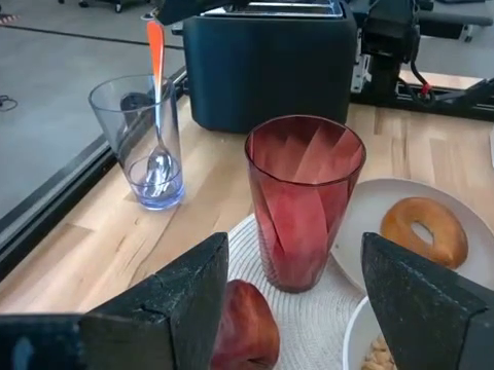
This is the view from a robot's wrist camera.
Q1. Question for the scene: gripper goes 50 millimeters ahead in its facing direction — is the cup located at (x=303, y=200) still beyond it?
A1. Yes.

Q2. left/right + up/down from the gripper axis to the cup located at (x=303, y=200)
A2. Right 15 millimeters, down 32 millimeters.

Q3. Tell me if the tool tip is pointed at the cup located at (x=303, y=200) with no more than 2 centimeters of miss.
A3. No.

